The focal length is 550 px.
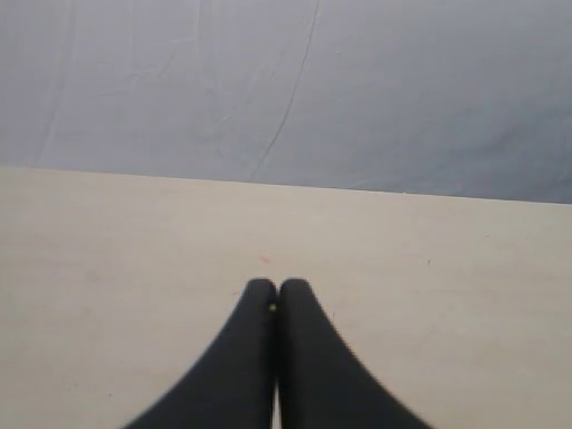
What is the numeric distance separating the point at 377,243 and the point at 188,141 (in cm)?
34.9

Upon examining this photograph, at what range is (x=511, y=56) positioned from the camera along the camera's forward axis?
0.77 meters

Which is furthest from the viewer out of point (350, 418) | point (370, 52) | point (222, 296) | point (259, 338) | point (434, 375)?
point (370, 52)

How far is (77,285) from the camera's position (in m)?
0.49

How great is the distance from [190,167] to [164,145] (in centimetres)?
5.0

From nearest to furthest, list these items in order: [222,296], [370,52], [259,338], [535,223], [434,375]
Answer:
[259,338] → [434,375] → [222,296] → [535,223] → [370,52]

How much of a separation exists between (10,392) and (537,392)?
364 mm

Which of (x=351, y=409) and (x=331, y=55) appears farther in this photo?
(x=331, y=55)

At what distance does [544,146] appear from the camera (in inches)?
32.24

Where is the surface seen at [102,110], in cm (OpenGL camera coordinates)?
(-26.0, 14.8, -77.0)

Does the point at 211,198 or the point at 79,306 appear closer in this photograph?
the point at 79,306

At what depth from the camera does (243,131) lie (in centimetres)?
79.9

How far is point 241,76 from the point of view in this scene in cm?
76.9

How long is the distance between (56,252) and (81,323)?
4.50 inches

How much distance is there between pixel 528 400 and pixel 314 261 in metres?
0.21

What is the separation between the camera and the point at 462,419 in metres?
0.39

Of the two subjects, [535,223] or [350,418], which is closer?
[350,418]

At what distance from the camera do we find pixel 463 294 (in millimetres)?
511

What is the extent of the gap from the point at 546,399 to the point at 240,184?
1.327 feet

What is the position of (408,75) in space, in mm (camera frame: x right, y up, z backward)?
(174, 197, -775)

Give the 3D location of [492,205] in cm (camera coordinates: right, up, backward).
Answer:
(25.0, 1.2, -67.8)

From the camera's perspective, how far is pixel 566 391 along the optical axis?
41.4 cm

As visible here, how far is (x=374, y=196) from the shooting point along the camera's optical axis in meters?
0.68
